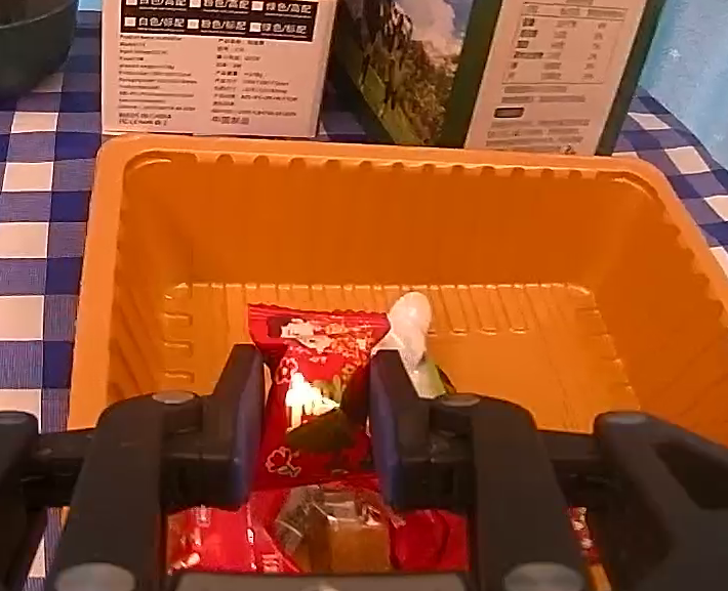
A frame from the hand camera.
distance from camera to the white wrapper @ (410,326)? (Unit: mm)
314 millimetres.
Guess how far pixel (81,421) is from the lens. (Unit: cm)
21.6 centimetres.
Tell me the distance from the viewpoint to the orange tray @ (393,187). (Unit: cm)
33.9 centimetres.
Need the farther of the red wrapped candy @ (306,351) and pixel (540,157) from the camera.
Pixel (540,157).
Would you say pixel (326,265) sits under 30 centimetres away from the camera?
No.
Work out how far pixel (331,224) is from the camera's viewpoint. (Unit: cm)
34.4 centimetres.
